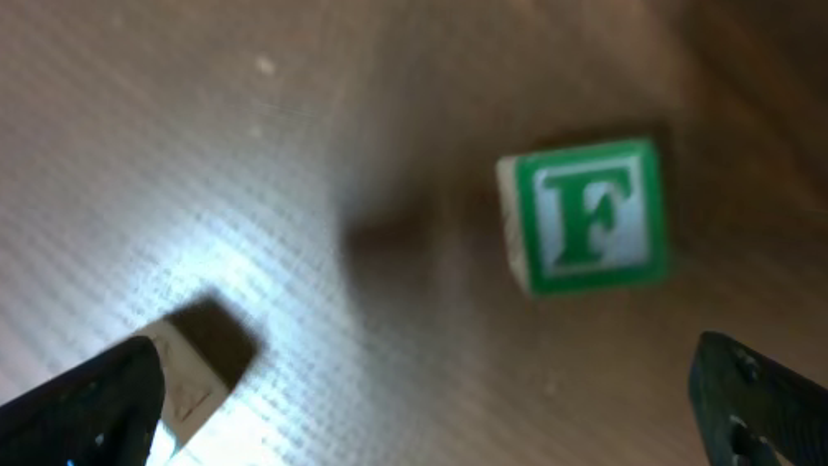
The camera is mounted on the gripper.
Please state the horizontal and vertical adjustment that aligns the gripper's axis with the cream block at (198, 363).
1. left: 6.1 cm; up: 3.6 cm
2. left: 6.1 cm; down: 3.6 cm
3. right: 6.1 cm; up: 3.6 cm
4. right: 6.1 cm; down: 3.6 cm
2.
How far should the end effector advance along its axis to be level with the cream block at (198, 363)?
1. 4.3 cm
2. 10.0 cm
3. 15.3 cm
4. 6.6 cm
1.
